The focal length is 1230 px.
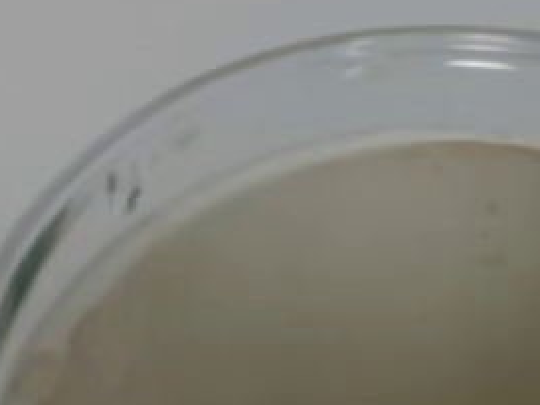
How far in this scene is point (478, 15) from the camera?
311 mm

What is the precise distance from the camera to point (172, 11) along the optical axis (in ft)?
0.977

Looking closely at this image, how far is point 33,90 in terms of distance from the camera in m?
0.272

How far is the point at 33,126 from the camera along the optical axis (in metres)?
0.265

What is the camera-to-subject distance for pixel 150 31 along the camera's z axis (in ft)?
0.957
